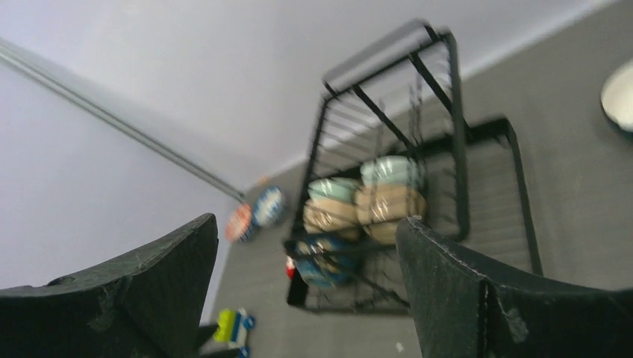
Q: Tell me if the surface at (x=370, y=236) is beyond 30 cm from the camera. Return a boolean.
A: true
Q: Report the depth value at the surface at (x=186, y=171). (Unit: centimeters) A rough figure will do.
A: 107 cm, roughly.
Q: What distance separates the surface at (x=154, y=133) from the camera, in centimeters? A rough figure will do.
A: About 98 cm.
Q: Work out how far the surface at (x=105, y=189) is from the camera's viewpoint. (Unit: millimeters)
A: It's 871 mm away.
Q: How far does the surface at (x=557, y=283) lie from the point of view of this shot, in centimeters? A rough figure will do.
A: Depth: 7 cm.
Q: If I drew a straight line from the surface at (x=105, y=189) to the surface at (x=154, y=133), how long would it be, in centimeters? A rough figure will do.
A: Roughly 22 cm in a straight line.
